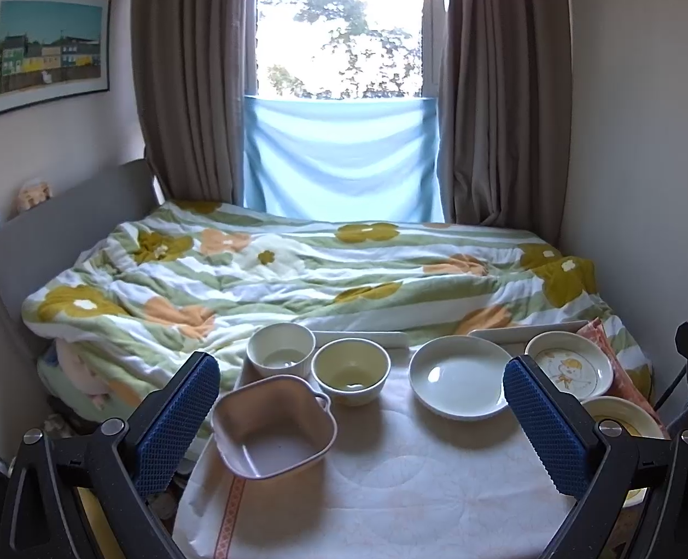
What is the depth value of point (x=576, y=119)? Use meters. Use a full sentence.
The depth of point (x=576, y=119) is 1.208 meters.

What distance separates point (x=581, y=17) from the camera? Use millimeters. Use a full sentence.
Looking through the camera, point (x=581, y=17) is about 946 millimeters away.

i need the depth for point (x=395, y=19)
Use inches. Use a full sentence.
The depth of point (x=395, y=19) is 55.2 inches.

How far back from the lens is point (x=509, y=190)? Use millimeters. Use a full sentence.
The estimated depth of point (x=509, y=190) from the camera is 1480 millimeters.

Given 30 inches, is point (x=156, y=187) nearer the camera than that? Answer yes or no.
No

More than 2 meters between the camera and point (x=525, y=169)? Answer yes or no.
No

